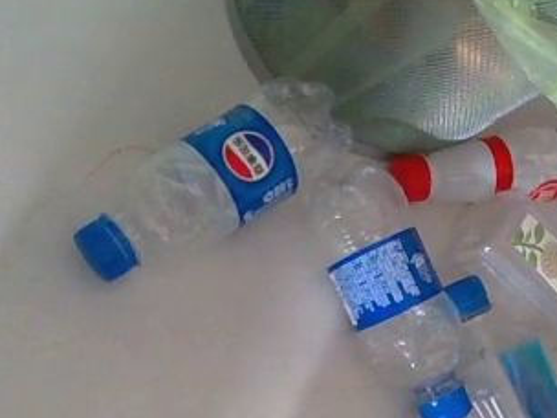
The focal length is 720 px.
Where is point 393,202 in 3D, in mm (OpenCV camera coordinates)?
(65, -4, 407)

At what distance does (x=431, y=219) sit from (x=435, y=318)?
0.350 ft

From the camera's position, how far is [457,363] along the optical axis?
0.409m

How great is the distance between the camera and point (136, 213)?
1.238 ft

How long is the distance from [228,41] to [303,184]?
0.392 feet

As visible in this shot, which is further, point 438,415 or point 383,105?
point 383,105

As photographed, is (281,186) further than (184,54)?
No

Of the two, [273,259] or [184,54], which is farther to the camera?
[184,54]

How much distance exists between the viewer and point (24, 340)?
36.9 cm

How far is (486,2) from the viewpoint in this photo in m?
0.308

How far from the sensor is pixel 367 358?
1.381 feet

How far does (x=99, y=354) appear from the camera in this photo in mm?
378

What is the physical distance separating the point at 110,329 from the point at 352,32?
199mm

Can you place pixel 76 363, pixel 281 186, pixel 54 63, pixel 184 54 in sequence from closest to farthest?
pixel 76 363 < pixel 281 186 < pixel 54 63 < pixel 184 54

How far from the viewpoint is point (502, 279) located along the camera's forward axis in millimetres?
429

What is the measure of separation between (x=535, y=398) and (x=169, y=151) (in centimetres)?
25.0

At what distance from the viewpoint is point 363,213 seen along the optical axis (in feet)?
1.322

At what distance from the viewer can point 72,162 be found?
1.346ft

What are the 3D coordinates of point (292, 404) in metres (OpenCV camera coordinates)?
(0.008, 0.110, 0.402)

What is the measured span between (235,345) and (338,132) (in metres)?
0.132

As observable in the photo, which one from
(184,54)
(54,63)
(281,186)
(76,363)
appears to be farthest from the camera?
(184,54)

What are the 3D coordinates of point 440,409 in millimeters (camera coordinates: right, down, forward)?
(92, 114, 396)

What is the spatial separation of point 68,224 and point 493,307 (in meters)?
0.253
